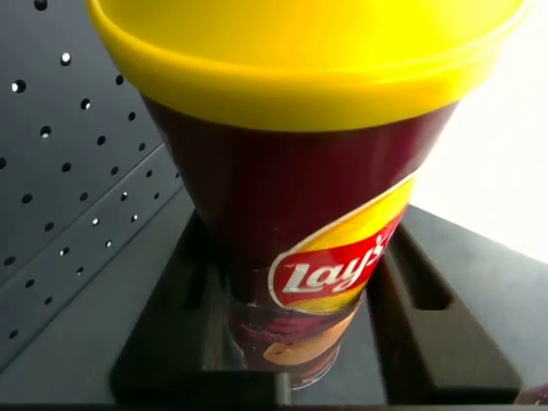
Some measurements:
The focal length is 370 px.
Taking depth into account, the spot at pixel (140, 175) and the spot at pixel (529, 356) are 274 mm apart.
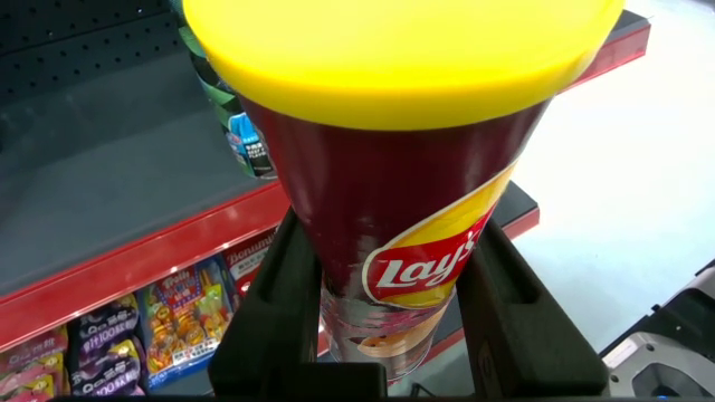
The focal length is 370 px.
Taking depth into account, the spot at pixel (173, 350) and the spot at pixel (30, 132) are 390 mm apart.
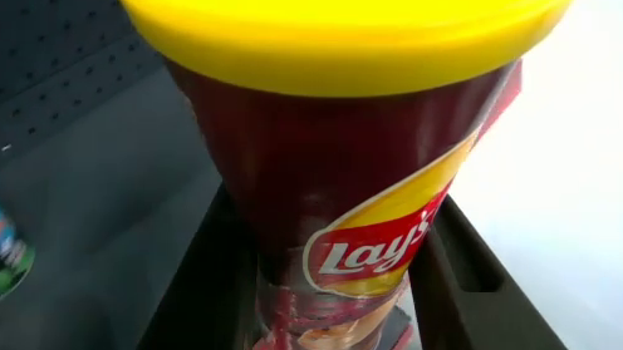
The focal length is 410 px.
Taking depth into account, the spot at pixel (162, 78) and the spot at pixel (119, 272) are 234 mm apart.
